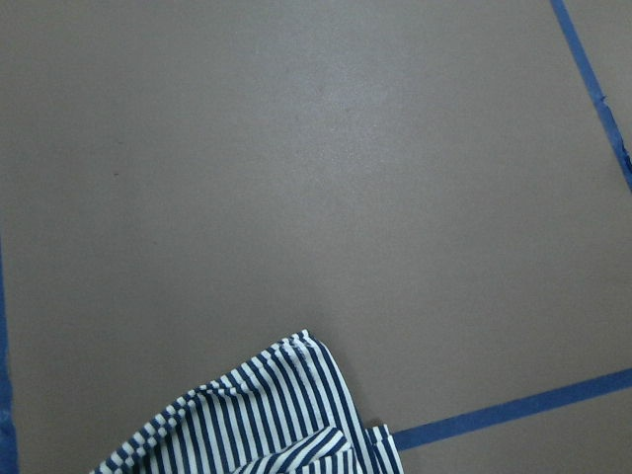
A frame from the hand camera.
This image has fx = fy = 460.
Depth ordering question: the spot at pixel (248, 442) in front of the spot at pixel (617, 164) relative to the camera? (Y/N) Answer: Y
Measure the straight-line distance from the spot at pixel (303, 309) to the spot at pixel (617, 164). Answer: Around 230 mm
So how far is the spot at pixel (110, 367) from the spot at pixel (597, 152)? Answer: Around 331 mm
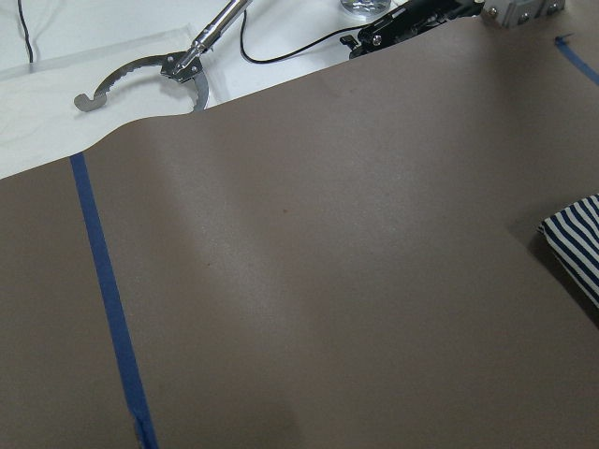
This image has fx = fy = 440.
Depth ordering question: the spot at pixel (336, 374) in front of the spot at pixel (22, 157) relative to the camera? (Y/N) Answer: Y
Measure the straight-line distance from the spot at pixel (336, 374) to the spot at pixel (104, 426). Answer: Around 125 mm
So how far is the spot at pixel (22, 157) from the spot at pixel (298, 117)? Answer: Around 321 mm
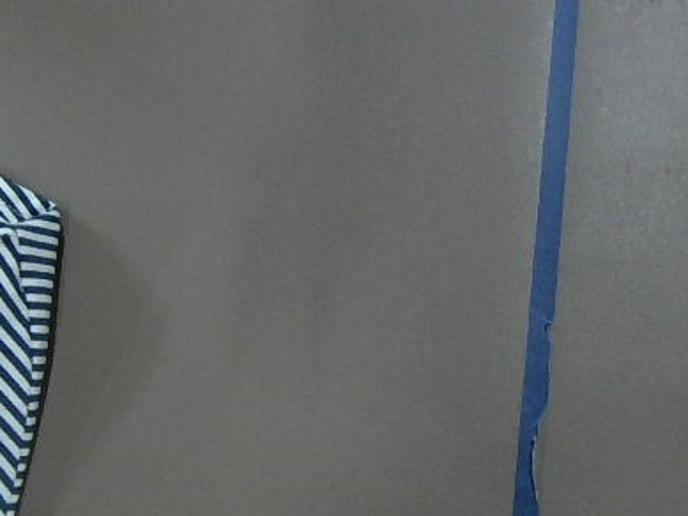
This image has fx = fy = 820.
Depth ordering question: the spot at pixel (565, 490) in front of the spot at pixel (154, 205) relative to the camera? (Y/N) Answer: Y
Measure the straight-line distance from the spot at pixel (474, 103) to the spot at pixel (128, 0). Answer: Around 174 mm
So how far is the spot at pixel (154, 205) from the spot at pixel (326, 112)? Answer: Around 86 mm
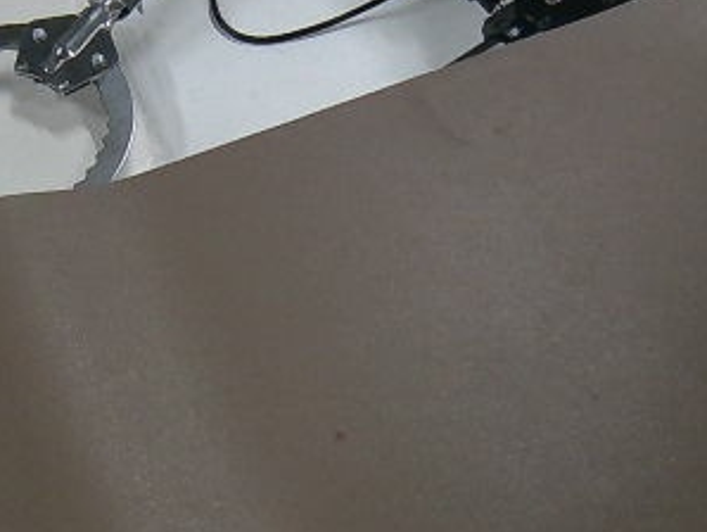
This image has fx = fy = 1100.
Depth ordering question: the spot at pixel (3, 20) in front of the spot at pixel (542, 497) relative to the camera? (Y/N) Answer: N
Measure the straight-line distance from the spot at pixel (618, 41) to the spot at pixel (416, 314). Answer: Around 135 mm
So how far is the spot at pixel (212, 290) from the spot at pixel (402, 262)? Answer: Around 58 mm
